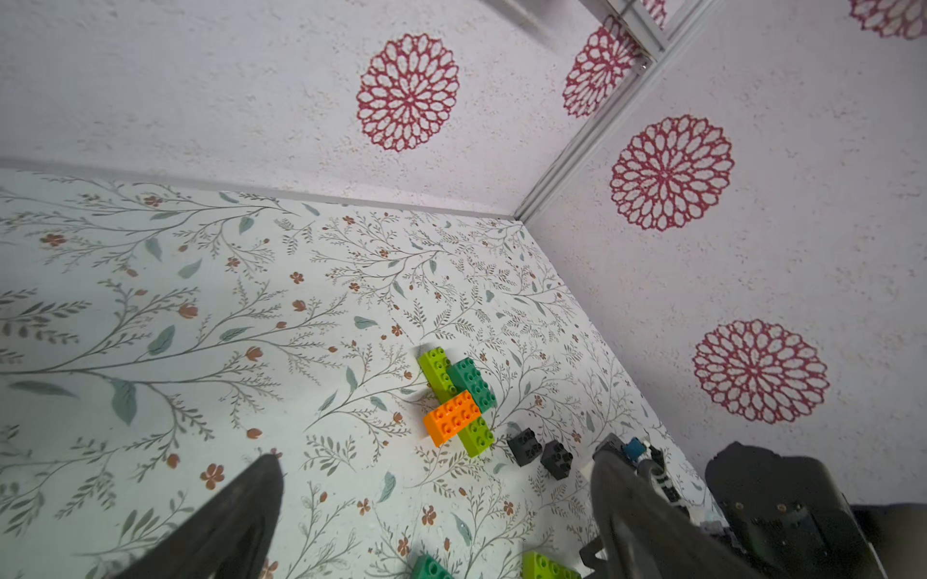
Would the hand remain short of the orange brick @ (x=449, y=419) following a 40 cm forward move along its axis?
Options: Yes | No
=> No
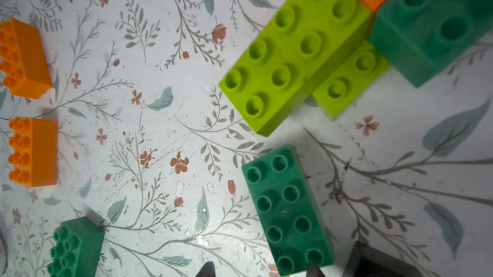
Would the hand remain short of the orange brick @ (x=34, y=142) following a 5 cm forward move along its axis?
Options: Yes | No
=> Yes
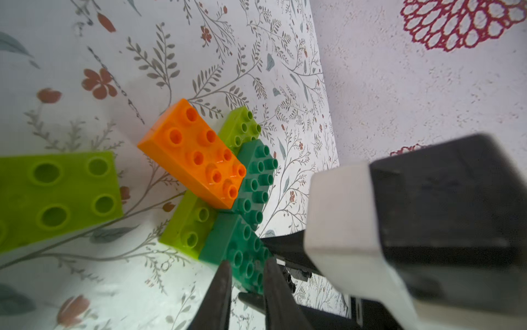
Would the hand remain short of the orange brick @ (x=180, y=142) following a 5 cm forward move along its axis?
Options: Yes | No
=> No
